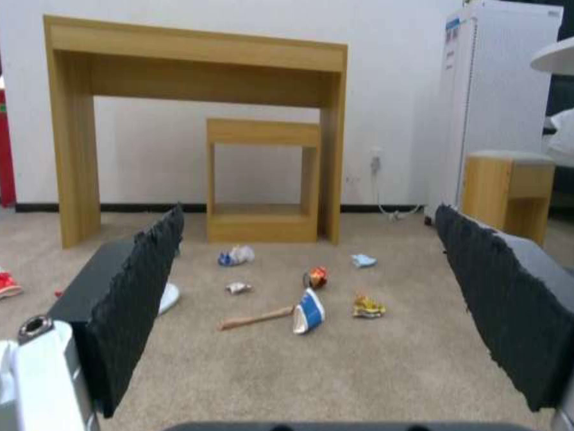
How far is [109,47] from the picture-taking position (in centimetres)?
135.1

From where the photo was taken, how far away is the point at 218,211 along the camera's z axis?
1.75 metres

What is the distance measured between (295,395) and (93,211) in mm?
1492

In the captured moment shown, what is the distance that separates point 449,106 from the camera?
6.149 feet

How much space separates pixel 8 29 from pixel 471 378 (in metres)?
2.60

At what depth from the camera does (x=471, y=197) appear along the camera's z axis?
61.58 inches

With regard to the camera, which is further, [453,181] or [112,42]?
[453,181]

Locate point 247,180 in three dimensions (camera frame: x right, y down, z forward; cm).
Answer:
(-27.4, -18.5, 215.2)

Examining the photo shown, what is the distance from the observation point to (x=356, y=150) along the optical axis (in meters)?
2.29

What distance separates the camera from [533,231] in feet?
5.09

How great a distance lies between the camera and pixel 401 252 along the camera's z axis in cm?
159.8

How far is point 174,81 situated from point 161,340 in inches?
47.93

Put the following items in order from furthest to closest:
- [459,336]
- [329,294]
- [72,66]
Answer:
1. [72,66]
2. [329,294]
3. [459,336]

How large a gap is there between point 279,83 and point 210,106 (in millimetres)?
537

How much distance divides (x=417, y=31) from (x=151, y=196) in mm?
2083

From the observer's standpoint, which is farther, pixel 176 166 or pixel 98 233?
pixel 176 166

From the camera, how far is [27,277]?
3.788ft

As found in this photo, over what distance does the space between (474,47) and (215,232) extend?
161.3 cm

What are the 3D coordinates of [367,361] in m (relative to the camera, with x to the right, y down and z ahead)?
(0.216, 0.296, 0.826)

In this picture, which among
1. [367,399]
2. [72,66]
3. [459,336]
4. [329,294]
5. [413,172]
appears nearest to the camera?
[367,399]

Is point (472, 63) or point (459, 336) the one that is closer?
point (459, 336)

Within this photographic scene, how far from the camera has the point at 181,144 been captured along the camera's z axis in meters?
2.06

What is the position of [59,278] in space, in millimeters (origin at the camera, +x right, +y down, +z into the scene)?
(-867, 180, 1158)
